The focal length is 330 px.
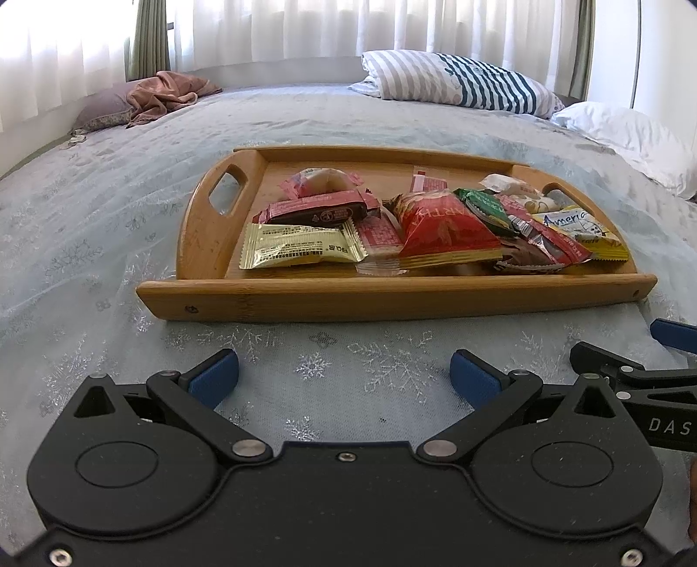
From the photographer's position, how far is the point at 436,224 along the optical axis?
18.3cm

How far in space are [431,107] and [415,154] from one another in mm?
677

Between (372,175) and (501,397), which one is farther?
(372,175)

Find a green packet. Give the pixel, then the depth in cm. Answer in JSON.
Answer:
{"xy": [483, 206], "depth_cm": 22.8}

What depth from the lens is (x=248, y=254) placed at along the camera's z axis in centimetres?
19.3

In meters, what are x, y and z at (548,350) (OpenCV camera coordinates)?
(0.113, 0.043, 0.154)

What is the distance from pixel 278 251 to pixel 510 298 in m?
0.138

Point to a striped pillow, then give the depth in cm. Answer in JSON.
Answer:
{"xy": [457, 81], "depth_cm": 100.4}

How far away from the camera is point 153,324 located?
158mm

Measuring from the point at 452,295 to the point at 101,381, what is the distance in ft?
0.520

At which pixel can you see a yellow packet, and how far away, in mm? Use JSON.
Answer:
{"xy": [584, 231], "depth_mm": 217}

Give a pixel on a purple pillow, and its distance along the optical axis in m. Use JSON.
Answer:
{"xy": [106, 108], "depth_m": 0.797}

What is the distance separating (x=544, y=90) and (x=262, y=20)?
4.377ft

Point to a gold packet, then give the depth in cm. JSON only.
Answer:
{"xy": [300, 250], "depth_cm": 19.0}

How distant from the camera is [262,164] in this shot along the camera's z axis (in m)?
0.329

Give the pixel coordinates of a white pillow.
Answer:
(632, 135)

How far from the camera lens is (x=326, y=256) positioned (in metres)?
0.190

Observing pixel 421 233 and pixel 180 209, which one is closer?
pixel 421 233

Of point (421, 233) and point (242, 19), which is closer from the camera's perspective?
point (421, 233)

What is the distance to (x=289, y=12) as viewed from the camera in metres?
1.154

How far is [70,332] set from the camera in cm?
14.2

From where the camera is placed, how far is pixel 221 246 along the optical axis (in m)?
0.201

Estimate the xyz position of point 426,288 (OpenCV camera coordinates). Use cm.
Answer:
(3.9, 0.7, 15.9)
